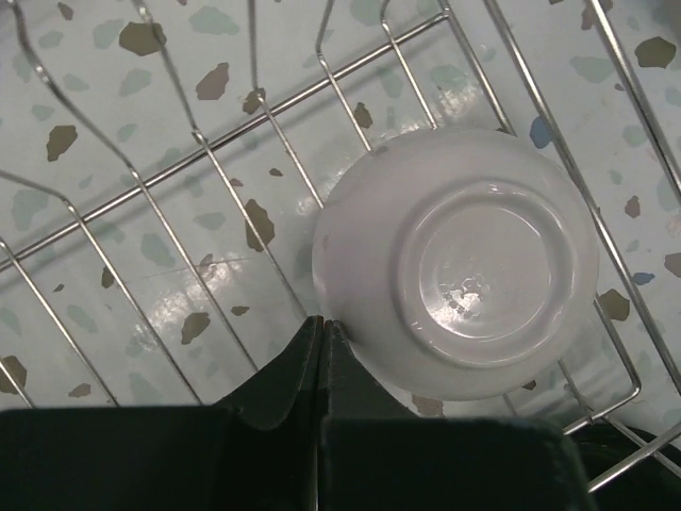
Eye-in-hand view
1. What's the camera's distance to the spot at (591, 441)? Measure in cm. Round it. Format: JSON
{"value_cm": 20}
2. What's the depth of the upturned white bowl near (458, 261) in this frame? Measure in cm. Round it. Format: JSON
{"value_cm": 12}
